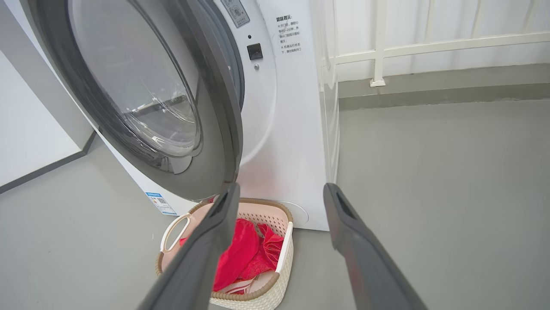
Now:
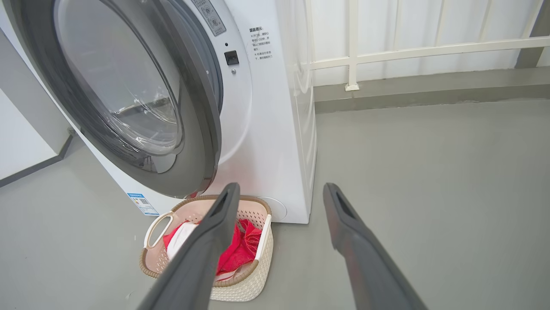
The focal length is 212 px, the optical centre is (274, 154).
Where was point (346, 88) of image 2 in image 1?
[371, 83]
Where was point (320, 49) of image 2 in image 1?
[343, 42]
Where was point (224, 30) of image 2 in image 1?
[247, 20]
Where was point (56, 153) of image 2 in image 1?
[80, 148]
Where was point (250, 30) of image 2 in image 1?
[277, 19]
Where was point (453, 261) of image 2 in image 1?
[496, 280]
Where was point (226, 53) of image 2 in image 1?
[249, 47]
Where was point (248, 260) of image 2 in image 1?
[267, 269]
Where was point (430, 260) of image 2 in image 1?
[470, 279]
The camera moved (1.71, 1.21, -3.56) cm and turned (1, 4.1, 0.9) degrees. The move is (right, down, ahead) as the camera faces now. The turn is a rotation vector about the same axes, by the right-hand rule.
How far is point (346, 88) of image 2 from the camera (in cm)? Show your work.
In image 1: (371, 83)
Lens distortion: small
Corrected for the turn = (371, 83) rotated by (-1, -4.1, -0.9) degrees = (352, 88)
Disparity in x = 352 - 346 = 6 px, too small to triangulate
Depth by eye: about 114.9 cm
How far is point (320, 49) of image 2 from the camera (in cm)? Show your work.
In image 1: (343, 42)
Lens distortion: small
Corrected for the turn = (343, 42) rotated by (-1, -4.1, -0.9) degrees = (324, 48)
Disparity in x = 324 - 320 = 4 px, too small to triangulate
Depth by eye: about 112.5 cm
